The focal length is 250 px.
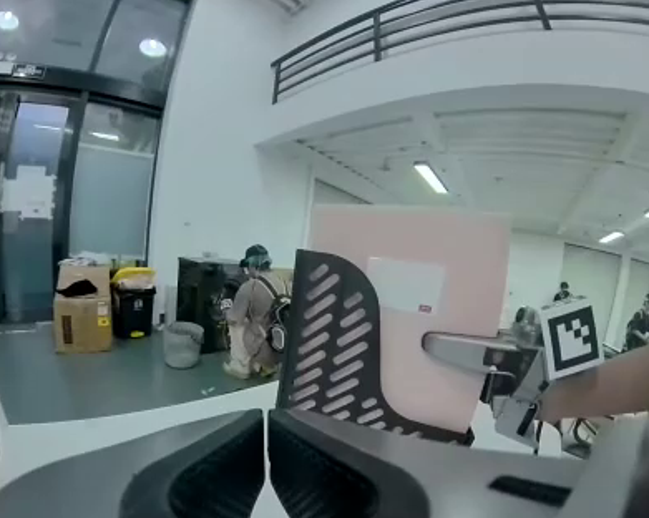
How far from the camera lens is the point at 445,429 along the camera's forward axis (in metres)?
0.25

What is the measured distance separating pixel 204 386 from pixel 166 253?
160.8cm

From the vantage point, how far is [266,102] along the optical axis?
3.19 meters

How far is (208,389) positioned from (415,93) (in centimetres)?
279.1

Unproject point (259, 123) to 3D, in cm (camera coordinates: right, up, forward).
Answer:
(-78.3, 182.1, 309.1)

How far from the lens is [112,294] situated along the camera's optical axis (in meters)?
1.83

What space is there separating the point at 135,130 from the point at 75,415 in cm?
289.1

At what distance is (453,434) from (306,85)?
3532 millimetres

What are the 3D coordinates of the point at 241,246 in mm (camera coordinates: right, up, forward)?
(-1086, 180, 3193)

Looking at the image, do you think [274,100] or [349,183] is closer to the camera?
[274,100]

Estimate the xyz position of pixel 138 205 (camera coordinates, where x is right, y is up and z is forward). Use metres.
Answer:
(-2.080, 0.685, 2.357)

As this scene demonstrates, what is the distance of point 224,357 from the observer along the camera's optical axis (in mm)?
2052

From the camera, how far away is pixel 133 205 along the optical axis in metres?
2.31

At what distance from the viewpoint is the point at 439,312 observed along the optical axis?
273mm

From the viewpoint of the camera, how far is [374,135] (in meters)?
3.18

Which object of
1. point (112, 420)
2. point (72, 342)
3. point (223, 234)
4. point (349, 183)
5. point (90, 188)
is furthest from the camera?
point (349, 183)

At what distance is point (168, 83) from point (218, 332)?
2.98 meters

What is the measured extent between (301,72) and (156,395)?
3.81 metres

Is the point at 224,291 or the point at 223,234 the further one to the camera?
the point at 223,234

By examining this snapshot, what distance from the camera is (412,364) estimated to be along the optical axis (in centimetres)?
27.4

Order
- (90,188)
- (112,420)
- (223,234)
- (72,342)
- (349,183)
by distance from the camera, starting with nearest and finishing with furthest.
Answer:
(112,420) < (72,342) < (90,188) < (223,234) < (349,183)

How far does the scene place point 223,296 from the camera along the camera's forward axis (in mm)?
2122

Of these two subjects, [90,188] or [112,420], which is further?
[90,188]
